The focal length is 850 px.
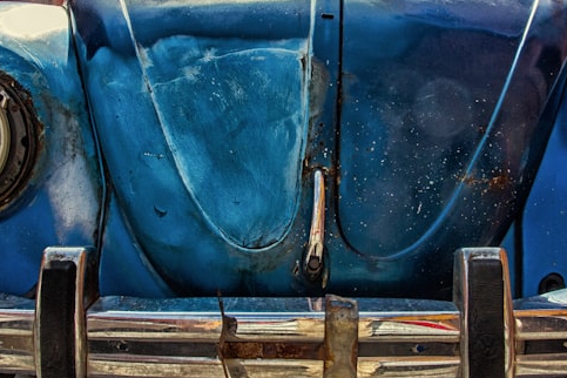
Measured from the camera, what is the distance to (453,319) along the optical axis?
140 cm

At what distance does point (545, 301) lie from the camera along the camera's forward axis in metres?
1.51

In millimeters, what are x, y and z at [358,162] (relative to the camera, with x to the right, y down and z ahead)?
(150, -53, 1700)

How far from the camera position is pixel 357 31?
174 centimetres

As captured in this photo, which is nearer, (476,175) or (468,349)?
(468,349)

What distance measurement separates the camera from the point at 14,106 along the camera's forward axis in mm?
1691

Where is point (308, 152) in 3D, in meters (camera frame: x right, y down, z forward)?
(0.05, -0.07, 1.69)

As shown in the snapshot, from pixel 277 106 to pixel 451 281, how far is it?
51cm

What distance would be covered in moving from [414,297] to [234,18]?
27.2 inches

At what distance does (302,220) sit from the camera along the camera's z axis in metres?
1.68

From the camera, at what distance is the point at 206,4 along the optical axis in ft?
5.96

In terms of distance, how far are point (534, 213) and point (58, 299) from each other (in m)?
0.94

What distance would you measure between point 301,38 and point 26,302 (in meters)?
0.74

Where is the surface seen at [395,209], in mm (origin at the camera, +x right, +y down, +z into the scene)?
(224, 41, 1708)

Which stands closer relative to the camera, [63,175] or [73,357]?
[73,357]

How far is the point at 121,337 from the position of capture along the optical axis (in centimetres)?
141

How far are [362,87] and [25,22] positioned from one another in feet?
2.47

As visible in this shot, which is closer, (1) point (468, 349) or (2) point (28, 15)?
(1) point (468, 349)

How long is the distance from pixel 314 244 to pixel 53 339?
0.50 meters

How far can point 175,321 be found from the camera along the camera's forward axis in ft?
4.60

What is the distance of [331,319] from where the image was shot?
1381mm
